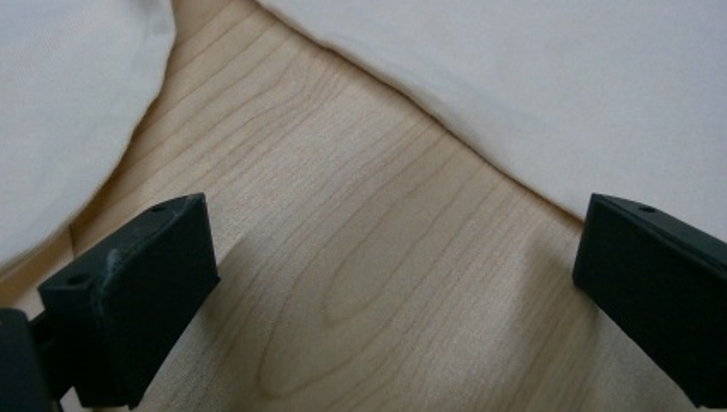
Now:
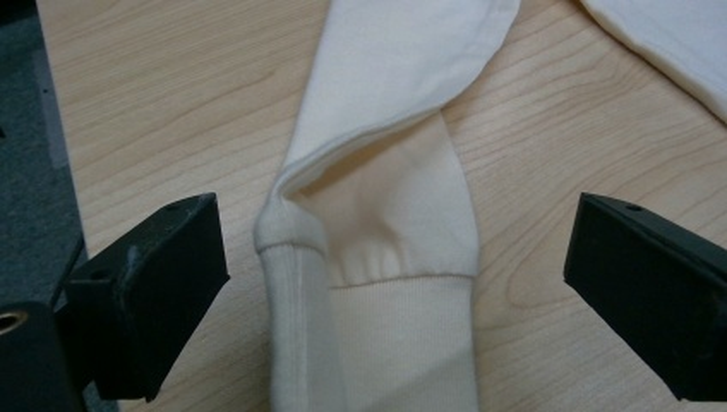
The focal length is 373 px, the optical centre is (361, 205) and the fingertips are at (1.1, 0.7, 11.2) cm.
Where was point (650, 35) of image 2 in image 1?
[336, 21]
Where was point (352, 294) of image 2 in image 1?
out of view
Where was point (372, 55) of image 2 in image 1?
out of view
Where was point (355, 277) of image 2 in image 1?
out of view
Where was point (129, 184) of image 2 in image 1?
out of view
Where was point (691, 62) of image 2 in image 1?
[384, 48]
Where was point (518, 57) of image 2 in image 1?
[182, 93]
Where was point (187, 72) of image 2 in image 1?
out of view
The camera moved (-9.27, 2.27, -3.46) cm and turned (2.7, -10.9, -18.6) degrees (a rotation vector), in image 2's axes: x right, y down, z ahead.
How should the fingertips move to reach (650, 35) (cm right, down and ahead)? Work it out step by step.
Match in image 1: (336, 21)
Lens distortion: small
Without the rotation = (336, 21) rotated by (-2.7, 10.9, 18.6) degrees = (463, 52)
Disparity in x = 463 − 650 = -187 px
Pixels from centre = 463 − 361 = 102 px
Depth = (focal length × move right − pixels from centre × move ahead) ÷ disparity = (373 × (-9.27) − 102 × (-3.46)) ÷ (-187) = (-3457.71 − (-352.92)) ÷ (-187) = -3104.79 ÷ (-187) = 16.6 cm
Right of the camera ≈ 13.0 cm
Down from the camera ≈ -7.7 cm
Offset = (right, down, depth) − fingertips = (13.0, -7.7, 16.6) − (1.1, 0.7, 11.2) = (11.9, -8.4, 5.4) cm
Would the fingertips close on that exact spot? no
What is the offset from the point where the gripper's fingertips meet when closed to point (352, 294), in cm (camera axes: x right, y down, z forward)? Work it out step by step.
Match in image 1: out of view, so can't triangulate
Depth ≈ 11.9 cm
Right of the camera = (x − centre x) × depth ÷ focal length = (352 − 361) × 11.9 ÷ 373 = -0.3 cm
Down from the camera = (y − centre y) × depth ÷ focal length = (294 − 205) × 11.9 ÷ 373 = 2.8 cm
Offset = (right, down, depth) − fingertips = (-0.3, 2.8, 11.9) − (1.1, 0.7, 11.2) = (-1.4, 2.1, 0.7) cm
Would the fingertips close on that exact spot? no
